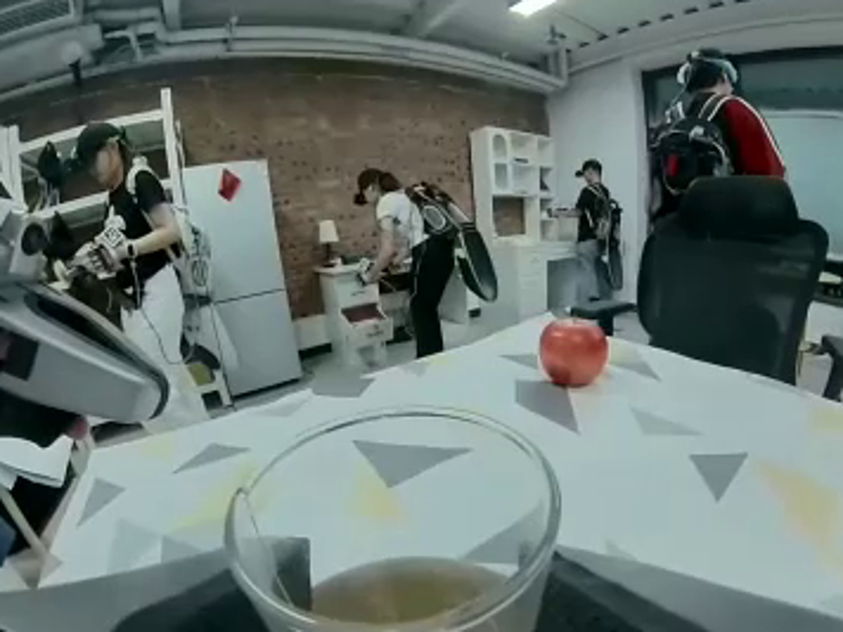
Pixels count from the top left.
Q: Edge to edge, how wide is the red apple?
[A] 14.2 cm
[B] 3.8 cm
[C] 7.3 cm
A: C
